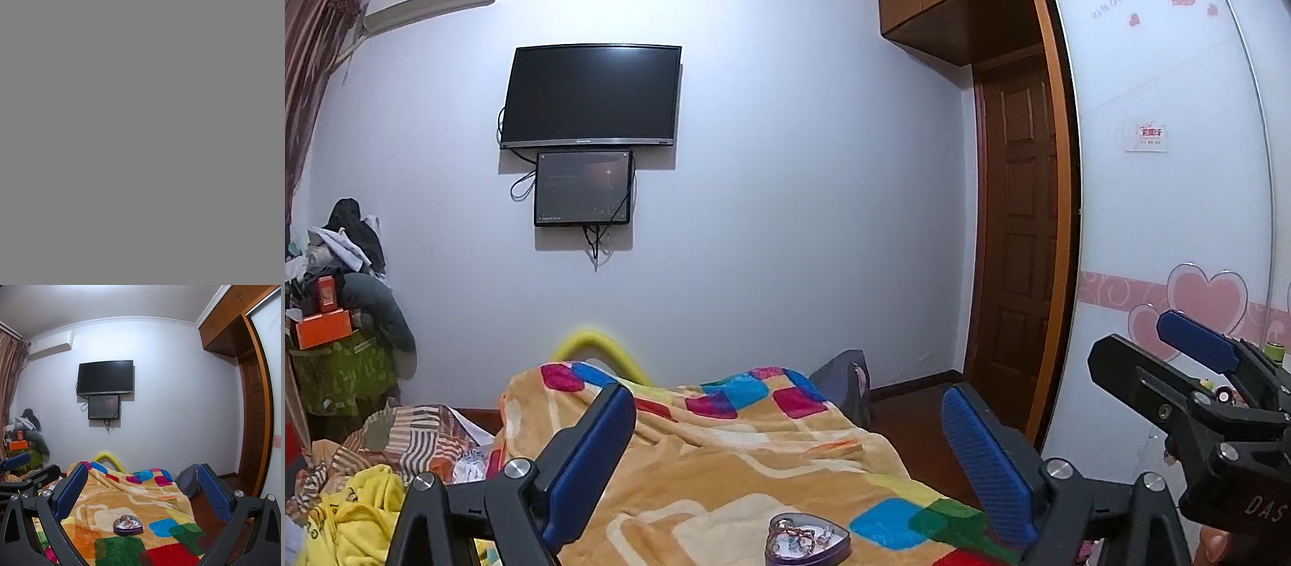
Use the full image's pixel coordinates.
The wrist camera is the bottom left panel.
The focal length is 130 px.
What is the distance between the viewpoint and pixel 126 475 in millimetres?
997

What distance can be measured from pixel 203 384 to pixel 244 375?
0.775 metres

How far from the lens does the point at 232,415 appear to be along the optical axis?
168.7 cm

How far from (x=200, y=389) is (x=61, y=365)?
1.987m

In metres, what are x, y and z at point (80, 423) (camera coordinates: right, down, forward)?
(-0.777, -0.032, 1.605)

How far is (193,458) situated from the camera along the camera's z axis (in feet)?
5.537

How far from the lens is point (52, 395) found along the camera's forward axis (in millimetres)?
1565

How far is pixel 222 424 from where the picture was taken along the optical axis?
1.685 meters

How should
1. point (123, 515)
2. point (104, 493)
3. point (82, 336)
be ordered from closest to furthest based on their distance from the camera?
point (123, 515), point (104, 493), point (82, 336)

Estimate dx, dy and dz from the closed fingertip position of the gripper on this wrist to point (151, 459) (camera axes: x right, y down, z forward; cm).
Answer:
(13.9, 39.3, 153.2)

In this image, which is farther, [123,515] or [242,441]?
[242,441]

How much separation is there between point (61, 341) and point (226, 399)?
2.556 meters

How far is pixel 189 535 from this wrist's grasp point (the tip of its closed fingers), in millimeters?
410

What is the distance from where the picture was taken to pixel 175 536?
31.1cm

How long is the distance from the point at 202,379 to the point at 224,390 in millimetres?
411

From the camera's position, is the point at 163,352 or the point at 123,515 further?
the point at 163,352

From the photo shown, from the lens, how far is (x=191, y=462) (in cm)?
168.9

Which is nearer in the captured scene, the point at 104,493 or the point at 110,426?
the point at 104,493

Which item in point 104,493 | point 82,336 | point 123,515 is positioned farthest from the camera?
point 82,336

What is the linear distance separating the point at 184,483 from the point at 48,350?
8.751ft

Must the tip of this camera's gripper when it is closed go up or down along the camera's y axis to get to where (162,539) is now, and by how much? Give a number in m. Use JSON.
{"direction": "down", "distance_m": 0.319}

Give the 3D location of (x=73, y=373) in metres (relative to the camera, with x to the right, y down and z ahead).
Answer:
(-0.925, -0.712, 1.567)

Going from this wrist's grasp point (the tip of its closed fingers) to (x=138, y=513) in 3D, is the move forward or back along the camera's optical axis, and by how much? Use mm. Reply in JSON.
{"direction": "forward", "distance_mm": 336}

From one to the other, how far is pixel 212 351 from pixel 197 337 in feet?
1.048

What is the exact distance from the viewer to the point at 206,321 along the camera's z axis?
1304mm

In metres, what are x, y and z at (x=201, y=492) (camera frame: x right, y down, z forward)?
(0.795, 0.877, 1.449)

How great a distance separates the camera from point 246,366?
1407mm
